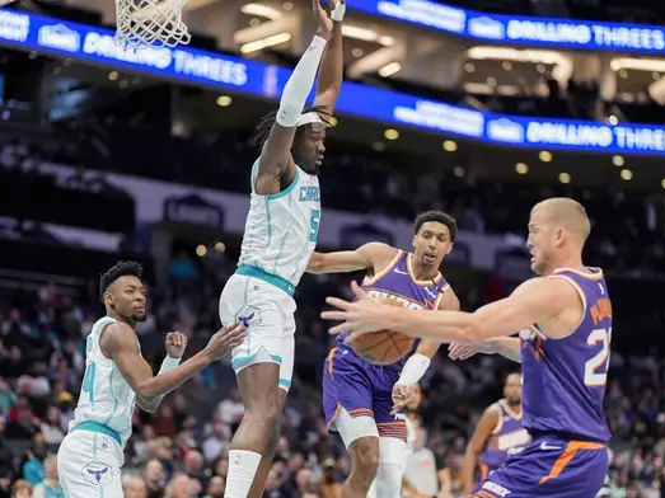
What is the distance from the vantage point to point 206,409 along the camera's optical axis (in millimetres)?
21555

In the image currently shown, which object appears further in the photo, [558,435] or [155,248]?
[155,248]

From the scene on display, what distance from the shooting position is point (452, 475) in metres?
18.8

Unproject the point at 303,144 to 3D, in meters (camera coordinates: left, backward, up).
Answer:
(0.19, -8.38, 0.69)

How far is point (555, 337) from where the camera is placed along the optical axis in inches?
258

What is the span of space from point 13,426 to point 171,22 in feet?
27.0

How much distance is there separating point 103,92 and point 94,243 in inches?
302

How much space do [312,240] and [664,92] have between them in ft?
109

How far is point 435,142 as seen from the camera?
35786 mm

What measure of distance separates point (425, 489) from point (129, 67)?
44.4 ft

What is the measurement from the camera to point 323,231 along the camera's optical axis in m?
30.5

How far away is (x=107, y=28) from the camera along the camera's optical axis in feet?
82.9

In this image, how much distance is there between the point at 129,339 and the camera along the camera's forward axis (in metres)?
8.06

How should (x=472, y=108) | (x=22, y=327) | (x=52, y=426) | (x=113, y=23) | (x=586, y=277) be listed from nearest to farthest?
(x=586, y=277) → (x=52, y=426) → (x=22, y=327) → (x=113, y=23) → (x=472, y=108)

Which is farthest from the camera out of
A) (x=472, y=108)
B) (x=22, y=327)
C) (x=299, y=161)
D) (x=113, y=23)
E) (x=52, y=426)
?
(x=472, y=108)

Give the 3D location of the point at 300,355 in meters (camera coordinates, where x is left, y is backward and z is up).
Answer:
(0.62, -24.84, -2.07)

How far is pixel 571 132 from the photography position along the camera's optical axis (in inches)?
1313

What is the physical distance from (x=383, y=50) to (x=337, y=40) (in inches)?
1117

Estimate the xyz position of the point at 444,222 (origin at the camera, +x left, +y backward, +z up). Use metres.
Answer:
(-0.85, -9.64, 0.20)

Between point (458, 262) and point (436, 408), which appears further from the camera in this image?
point (458, 262)

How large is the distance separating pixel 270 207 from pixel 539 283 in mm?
2304

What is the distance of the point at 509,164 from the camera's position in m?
38.3

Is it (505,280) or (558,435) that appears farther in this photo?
(505,280)
